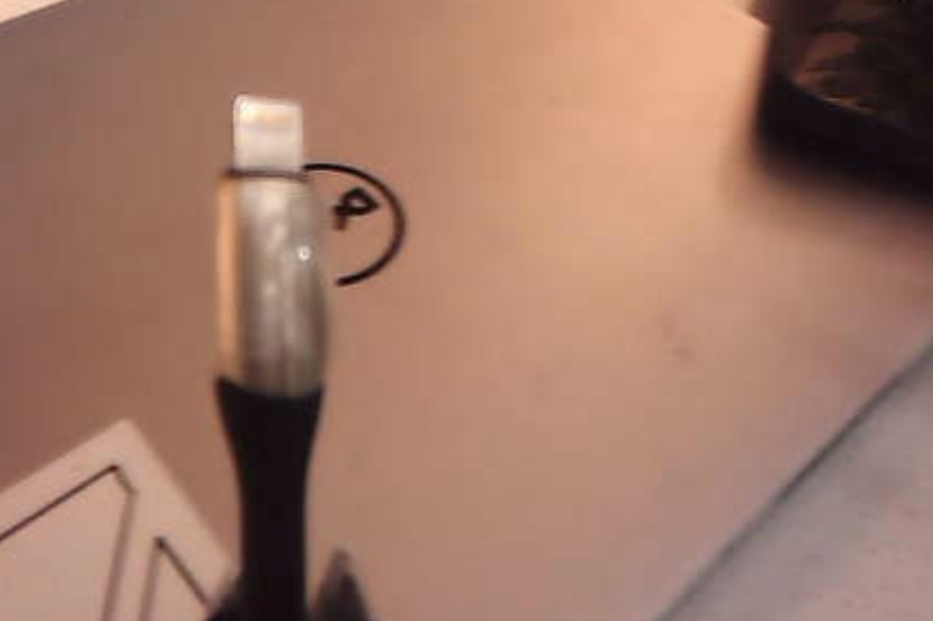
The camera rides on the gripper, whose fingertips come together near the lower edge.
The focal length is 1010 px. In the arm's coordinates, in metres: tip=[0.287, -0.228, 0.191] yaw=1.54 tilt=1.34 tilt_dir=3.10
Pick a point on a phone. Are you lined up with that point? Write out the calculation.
Phone: at (904, 75)
Going straight down, the gripper lands at: (294, 591)
Error right in the image ≈ 0.156 m
Error up in the image ≈ 0.195 m
Image right, in the arm's axes = (cos(yaw), sin(yaw)) = (cos(1.54), sin(1.54)) = (0.031, 1.000)
Image up, in the arm's axes = (-sin(yaw), cos(yaw)) = (-1.000, 0.031)
Move = error right · image right + error up · image up = 0.156 · (0.031, 1.000) + 0.195 · (-1.000, 0.031) = (-0.190, 0.162) m
Goal = tip + move = (0.287, -0.228) + (-0.190, 0.162) = (0.097, -0.066) m
Length of the move = √((-0.190)² + 0.162²) = 0.250 m
Lined up (within 0.02 m)? 0.250 ≥ 0.02, so no
